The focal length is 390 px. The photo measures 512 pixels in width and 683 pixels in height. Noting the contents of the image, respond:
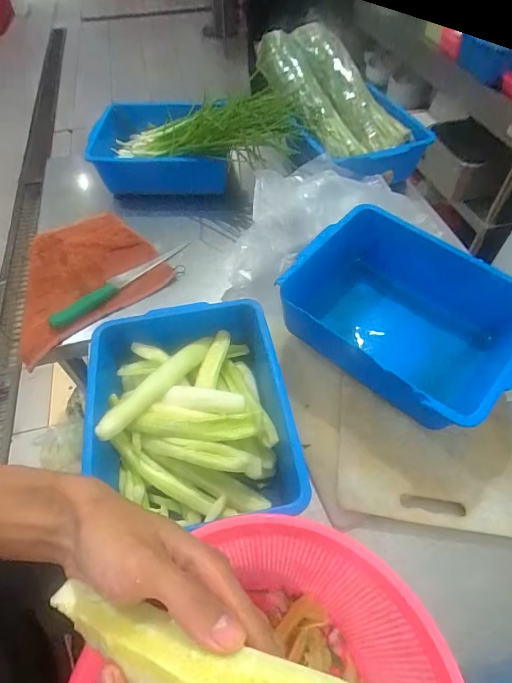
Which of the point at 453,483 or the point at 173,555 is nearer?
the point at 173,555

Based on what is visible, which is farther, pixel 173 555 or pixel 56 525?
pixel 56 525

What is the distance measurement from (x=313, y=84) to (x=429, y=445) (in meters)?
0.79

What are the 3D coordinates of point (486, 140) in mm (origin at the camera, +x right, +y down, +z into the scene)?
(712, -621, 1198)

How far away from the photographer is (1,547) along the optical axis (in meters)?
0.26

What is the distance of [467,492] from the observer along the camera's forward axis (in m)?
0.47

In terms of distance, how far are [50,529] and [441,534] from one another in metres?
0.42

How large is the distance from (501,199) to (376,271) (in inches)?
36.40

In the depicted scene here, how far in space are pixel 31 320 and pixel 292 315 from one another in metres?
0.42

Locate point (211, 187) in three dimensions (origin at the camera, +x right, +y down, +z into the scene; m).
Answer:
(-0.094, -0.320, 0.809)

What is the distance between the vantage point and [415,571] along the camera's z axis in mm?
445

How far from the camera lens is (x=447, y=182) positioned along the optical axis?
1.37 meters

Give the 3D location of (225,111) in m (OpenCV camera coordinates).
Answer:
(-0.061, -0.457, 0.771)

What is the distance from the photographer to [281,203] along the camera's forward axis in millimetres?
630

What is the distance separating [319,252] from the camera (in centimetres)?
56.2

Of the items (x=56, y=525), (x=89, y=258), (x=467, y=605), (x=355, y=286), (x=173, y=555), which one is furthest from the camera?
(x=89, y=258)

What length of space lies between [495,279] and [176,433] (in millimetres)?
487

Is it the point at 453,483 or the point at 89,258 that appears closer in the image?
the point at 453,483

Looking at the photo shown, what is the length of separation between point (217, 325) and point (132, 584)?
0.40m

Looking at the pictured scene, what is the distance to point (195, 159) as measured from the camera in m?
0.76

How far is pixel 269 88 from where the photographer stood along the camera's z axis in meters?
0.82

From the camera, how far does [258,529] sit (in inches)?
13.64

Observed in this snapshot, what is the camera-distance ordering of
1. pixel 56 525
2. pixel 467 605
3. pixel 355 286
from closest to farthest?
pixel 56 525, pixel 467 605, pixel 355 286
